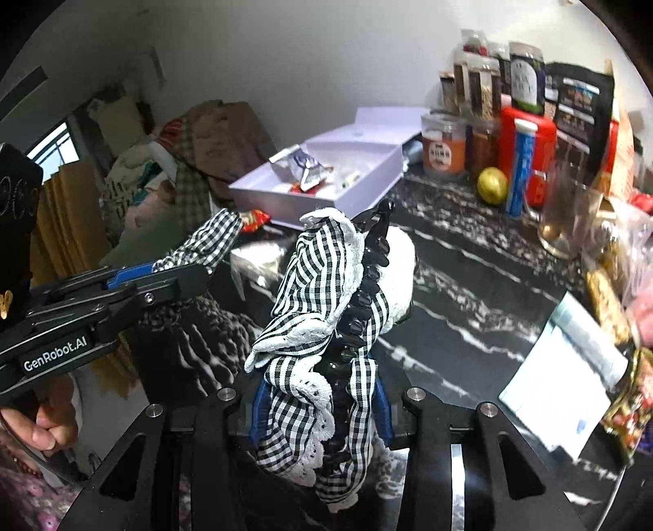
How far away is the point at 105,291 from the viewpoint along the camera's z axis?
0.083 metres

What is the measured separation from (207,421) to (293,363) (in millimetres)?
34

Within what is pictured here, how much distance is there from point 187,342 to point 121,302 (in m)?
0.186

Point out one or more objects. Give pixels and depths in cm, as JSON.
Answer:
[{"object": "gingham bow hair clip", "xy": [327, 319], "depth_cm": 8.3}]

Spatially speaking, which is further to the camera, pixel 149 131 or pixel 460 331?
pixel 149 131

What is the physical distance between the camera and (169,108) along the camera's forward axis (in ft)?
4.863

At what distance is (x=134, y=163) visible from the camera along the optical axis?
1.460 meters

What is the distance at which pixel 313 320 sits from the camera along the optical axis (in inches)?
3.17

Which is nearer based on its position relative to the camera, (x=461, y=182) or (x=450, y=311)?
(x=450, y=311)

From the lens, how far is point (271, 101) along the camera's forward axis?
32.67 inches

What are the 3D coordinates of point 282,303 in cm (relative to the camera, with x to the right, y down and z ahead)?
(-1.5, 0.9, 9.5)

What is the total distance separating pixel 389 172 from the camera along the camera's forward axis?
37.7 cm

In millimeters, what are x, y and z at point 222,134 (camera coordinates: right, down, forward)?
(-379, -548, 788)

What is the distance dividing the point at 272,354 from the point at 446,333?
0.568 feet

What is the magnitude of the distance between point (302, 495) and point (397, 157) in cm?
47.0

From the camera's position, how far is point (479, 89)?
0.259 metres

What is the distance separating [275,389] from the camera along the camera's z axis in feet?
0.274

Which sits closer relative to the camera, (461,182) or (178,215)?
(461,182)
